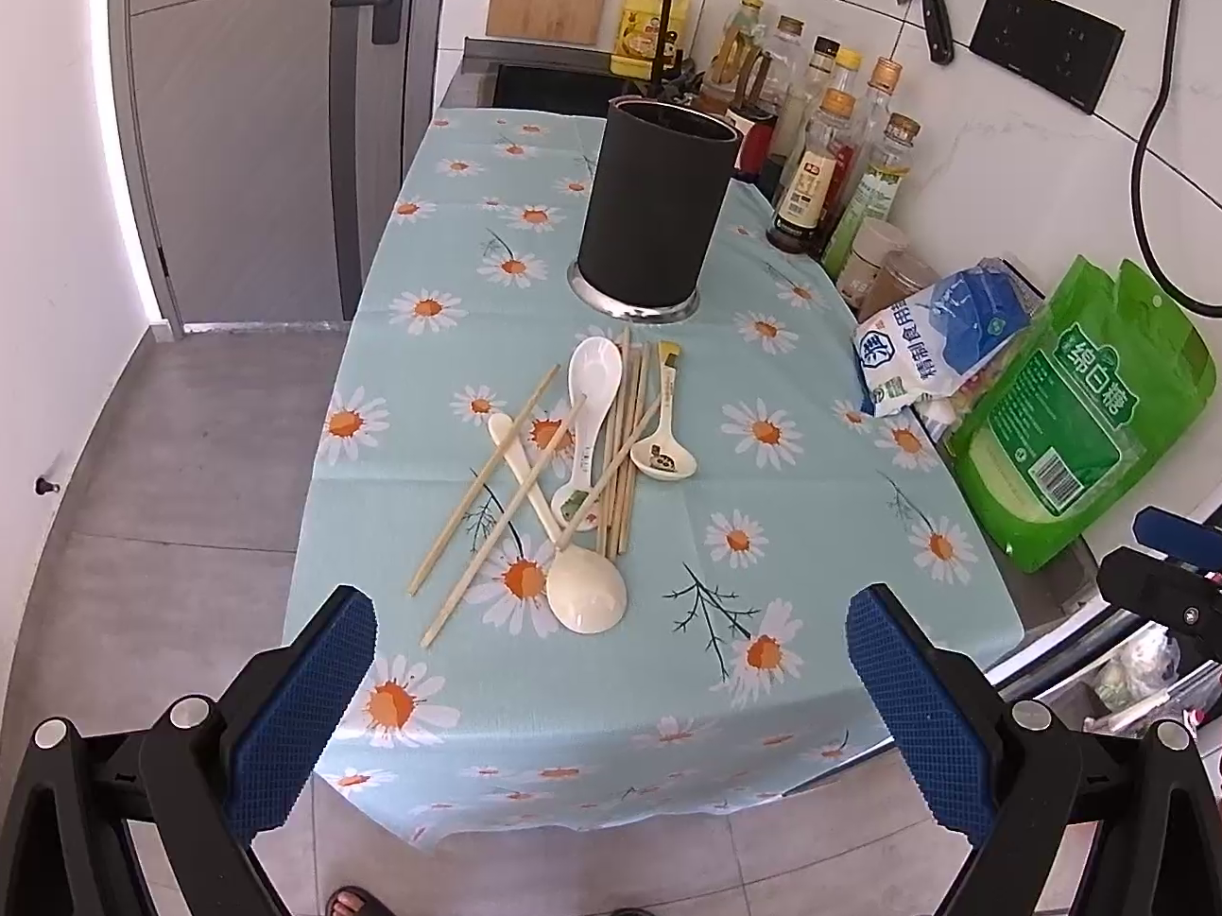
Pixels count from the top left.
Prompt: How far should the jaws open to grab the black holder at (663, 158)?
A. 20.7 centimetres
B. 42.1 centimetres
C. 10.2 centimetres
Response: C

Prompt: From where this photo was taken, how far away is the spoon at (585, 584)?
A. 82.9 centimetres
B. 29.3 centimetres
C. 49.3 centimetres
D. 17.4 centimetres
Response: B

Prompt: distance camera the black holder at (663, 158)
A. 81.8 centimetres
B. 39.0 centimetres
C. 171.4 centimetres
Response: B

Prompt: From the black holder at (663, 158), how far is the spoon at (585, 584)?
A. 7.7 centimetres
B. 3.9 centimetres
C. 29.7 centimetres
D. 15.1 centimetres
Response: C

